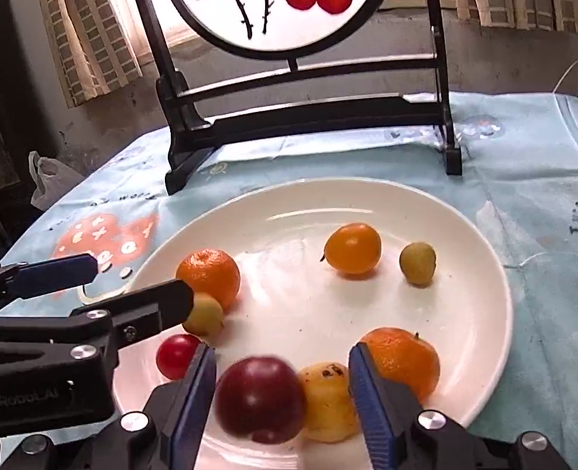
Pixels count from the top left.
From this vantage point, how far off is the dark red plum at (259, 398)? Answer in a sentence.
The depth of the dark red plum at (259, 398) is 126mm.
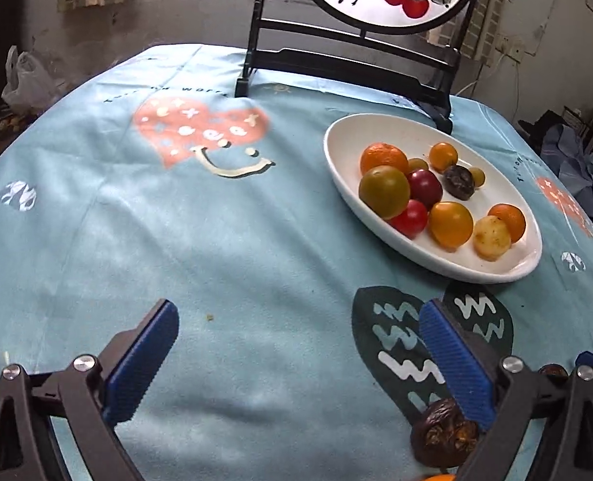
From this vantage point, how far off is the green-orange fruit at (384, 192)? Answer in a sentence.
The depth of the green-orange fruit at (384, 192) is 201mm.
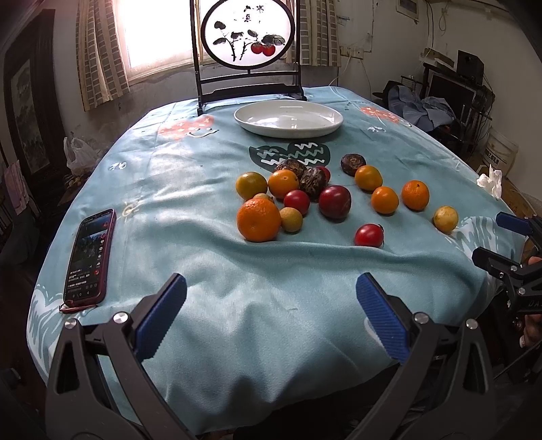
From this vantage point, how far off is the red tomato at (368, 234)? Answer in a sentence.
The depth of the red tomato at (368, 234) is 196mm.
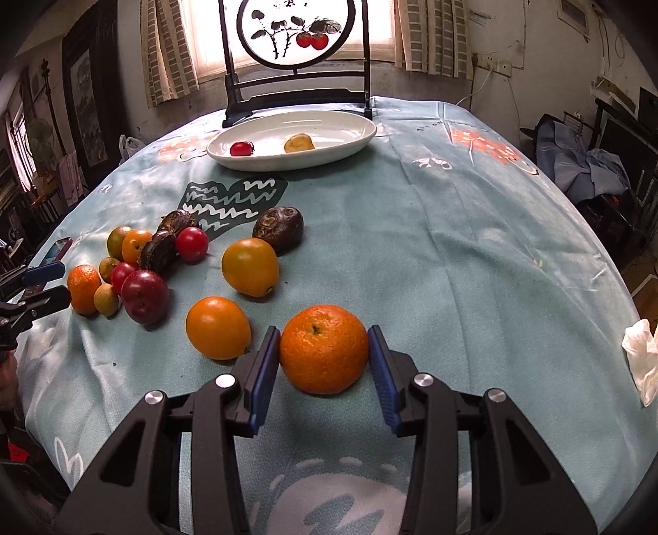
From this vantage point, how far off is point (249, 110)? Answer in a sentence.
The depth of point (249, 110) is 547mm.
